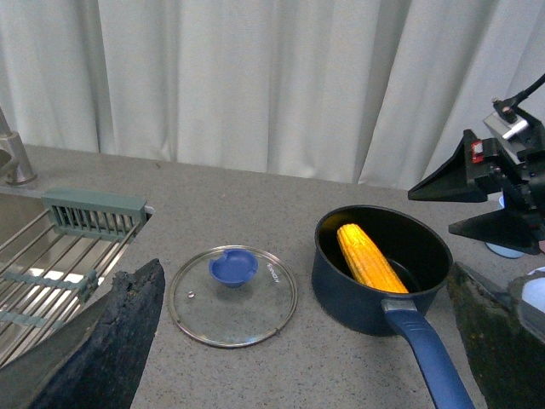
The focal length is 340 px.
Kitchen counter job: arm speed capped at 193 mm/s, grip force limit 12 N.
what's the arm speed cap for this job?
193 mm/s
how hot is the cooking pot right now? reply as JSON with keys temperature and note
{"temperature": null, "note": "can't tell from a photo"}
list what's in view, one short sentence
A pot with a blue handle, a yellow corn-like item, a glass lid with a blue knob, a rack over a sink, part of a faucet, a white curtain and black gripper parts.
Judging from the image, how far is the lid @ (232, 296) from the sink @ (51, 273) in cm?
36
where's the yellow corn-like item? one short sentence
It's inside the dark pot, to the right of the lid.
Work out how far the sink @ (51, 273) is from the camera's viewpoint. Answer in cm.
58
